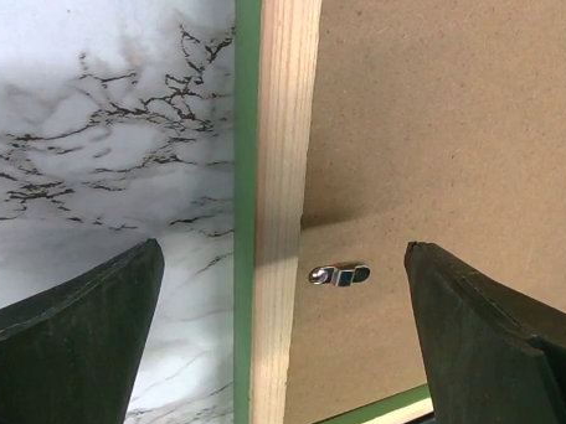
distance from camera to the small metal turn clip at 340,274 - 18.6 cm
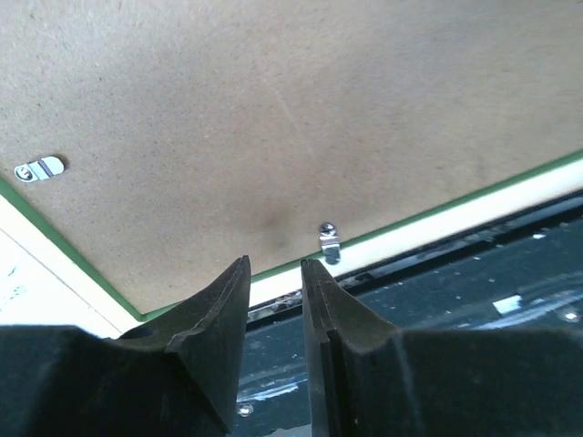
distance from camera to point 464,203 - 16.0 cm
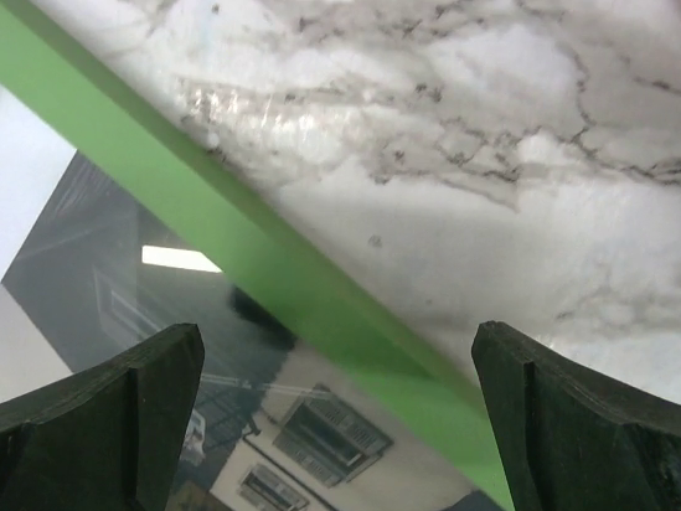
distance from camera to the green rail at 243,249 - 15.7 cm
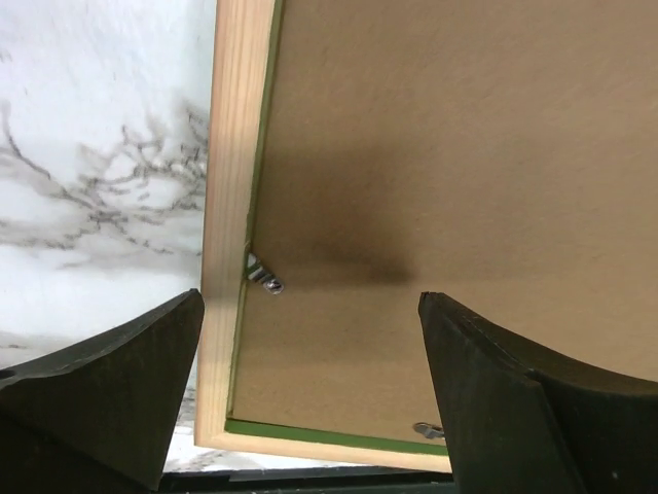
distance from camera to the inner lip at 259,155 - 13.9 cm
